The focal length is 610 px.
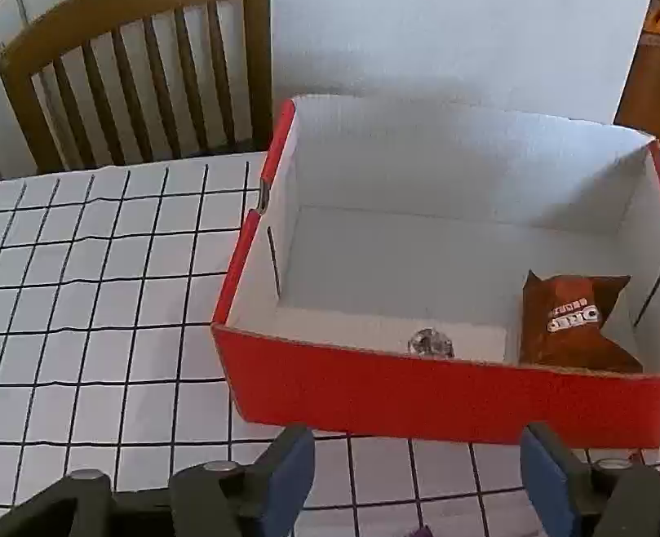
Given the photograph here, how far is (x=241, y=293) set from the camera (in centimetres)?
33.6

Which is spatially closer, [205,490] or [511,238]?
[205,490]

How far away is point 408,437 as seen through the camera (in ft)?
1.198

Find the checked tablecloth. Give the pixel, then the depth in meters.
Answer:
[17,302], 0.453 meters

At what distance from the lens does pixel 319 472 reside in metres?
0.358

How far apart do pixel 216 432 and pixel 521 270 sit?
0.841 ft

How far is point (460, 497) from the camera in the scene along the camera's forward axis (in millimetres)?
341

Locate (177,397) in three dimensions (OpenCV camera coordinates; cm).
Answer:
(-10.4, 8.5, 39.5)

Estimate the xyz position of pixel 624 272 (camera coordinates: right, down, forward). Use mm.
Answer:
(233, 2, 446)

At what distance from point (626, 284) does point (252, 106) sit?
0.795m

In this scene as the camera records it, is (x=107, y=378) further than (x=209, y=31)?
No

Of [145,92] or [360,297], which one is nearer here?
[360,297]

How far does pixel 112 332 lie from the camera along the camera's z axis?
0.432m

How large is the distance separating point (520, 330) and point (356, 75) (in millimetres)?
906

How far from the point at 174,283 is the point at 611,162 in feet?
1.136

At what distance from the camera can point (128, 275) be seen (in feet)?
1.533

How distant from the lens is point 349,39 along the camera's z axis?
114.3 cm

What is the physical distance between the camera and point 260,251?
0.374m
